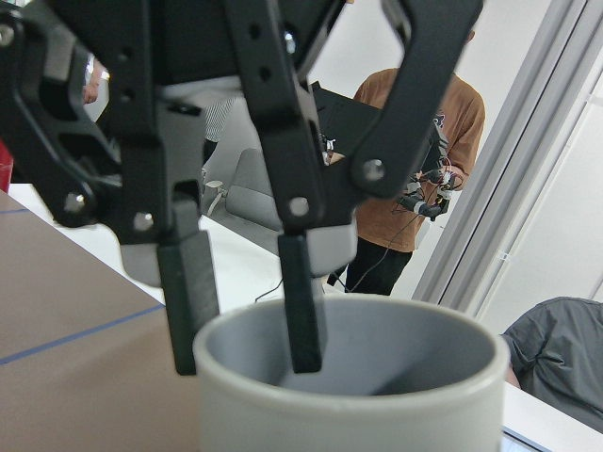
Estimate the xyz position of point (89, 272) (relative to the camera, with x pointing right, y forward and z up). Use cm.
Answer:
(-37.5, 76.8, -8.5)

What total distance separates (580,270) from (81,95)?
2.454 metres

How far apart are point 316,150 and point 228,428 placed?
0.230 feet

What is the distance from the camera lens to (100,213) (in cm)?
12.3

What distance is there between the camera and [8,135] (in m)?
0.115

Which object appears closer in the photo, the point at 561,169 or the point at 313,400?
the point at 313,400

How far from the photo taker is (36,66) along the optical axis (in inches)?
4.44

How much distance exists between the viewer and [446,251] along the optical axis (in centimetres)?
49.9

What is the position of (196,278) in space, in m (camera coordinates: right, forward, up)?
(-0.032, 0.132, -0.016)

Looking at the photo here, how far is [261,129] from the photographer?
105mm

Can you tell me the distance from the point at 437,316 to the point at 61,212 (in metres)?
0.122

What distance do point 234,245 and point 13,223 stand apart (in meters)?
0.654

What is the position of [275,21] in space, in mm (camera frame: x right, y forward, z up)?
(-6, 98, 46)

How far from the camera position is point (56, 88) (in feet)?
0.391

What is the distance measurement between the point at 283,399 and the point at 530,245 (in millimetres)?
2404

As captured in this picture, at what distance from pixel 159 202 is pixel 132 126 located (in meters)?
0.021

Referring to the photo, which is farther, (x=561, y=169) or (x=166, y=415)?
(x=561, y=169)

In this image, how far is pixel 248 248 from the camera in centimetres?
141.8

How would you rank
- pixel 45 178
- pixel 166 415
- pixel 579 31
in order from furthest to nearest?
pixel 166 415, pixel 579 31, pixel 45 178

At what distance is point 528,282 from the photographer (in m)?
2.220

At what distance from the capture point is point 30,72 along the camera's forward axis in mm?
112

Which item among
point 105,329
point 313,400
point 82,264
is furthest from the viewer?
point 82,264

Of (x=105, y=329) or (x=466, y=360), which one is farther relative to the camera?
(x=105, y=329)
